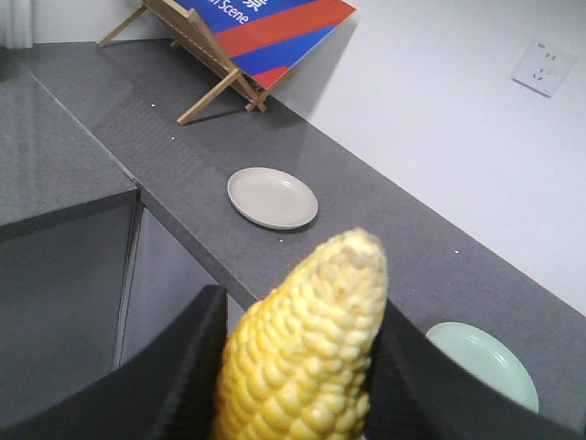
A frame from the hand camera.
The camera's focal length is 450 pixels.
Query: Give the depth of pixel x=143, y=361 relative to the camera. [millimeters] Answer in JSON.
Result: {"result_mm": 83}
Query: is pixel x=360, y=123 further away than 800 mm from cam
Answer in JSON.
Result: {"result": true}
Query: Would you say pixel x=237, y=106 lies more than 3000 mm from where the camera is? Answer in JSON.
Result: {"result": false}
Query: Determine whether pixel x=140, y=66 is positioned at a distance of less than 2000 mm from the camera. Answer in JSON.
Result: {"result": true}
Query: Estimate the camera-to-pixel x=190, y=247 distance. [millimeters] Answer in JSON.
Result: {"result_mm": 850}
